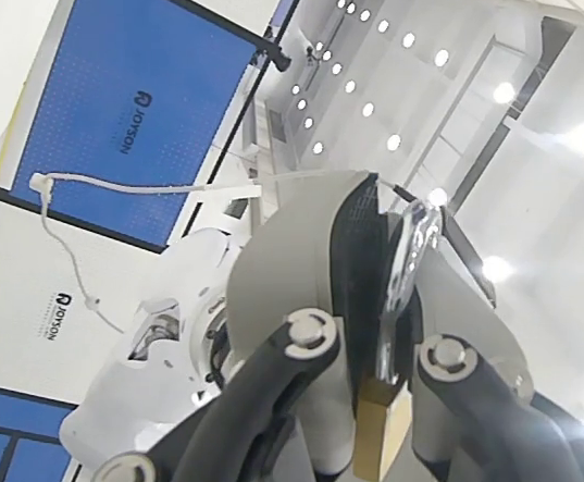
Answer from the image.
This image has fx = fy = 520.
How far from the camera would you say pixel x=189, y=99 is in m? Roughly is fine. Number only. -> 3.1
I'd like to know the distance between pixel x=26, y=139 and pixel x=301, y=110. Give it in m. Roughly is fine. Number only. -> 12.2
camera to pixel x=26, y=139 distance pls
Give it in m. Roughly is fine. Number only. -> 3.3
